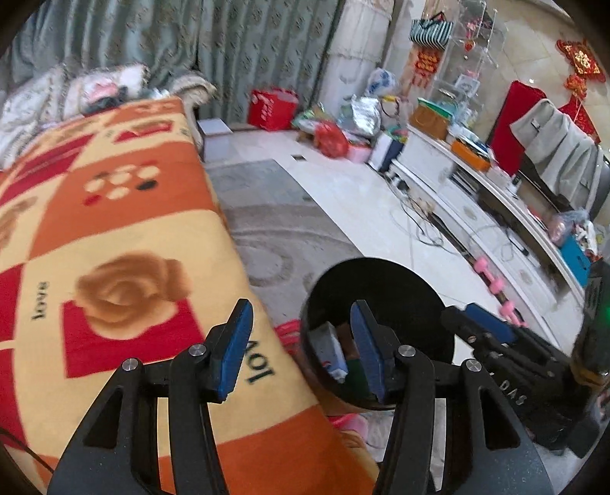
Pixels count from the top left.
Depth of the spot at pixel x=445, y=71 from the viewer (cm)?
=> about 124.1 cm
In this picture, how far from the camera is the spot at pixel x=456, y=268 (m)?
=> about 1.153 m
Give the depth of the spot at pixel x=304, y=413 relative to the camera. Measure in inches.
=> about 6.3 in
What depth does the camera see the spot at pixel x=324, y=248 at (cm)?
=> about 101.2 cm
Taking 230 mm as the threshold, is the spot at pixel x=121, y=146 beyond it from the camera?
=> yep
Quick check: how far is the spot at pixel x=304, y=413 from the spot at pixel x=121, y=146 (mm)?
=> about 600 mm
